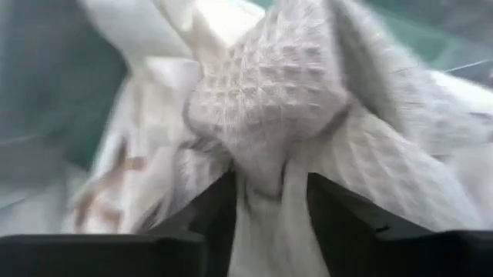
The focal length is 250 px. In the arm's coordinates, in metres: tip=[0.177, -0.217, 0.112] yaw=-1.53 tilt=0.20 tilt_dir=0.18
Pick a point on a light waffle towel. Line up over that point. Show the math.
Light waffle towel: at (266, 173)
Spot straight below the gripper: (270, 178)
Gap right in the image ≈ -0.002 m
Gap up in the image ≈ 0.002 m
Image right, in the arm's axes = (cos(yaw), sin(yaw)) = (cos(-1.53), sin(-1.53)) = (0.041, -0.999)
Image up, in the arm's axes = (-sin(yaw), cos(yaw)) = (0.999, 0.041)
Move = gap right * image right + gap up * image up = -0.002 * (0.041, -0.999) + 0.002 * (0.999, 0.041) = (0.002, 0.002) m
Target = tip + move = (0.177, -0.217) + (0.002, 0.002) = (0.179, -0.215) m
Length of the move = sqrt(0.002^2 + 0.002^2) = 0.003 m
Lined up before moving (within 0.02 m)? 0.003 < 0.02, so yes
